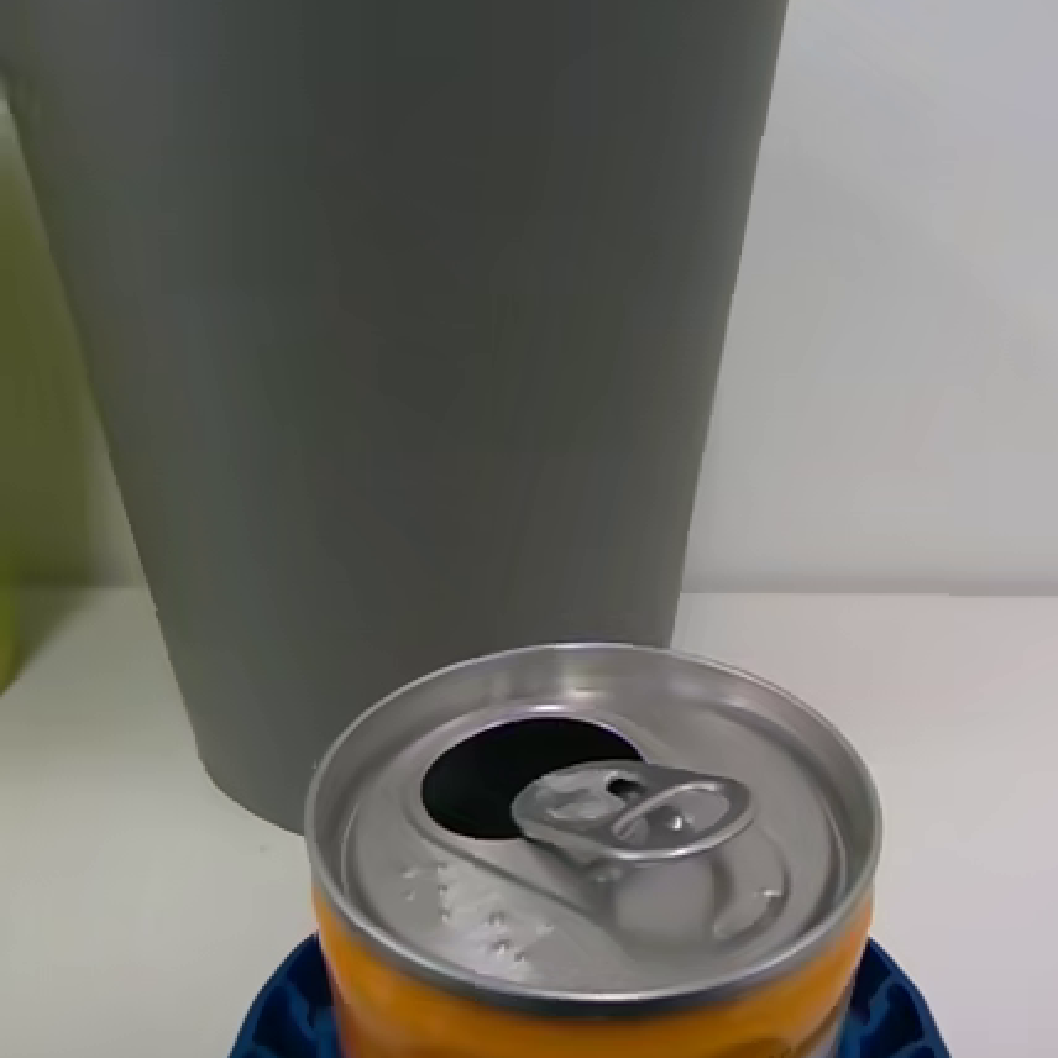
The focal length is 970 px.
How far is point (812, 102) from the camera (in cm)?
34.7
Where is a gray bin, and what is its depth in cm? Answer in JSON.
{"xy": [376, 268], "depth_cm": 19.3}
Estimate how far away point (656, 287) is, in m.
0.22
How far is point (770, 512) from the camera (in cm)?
43.1
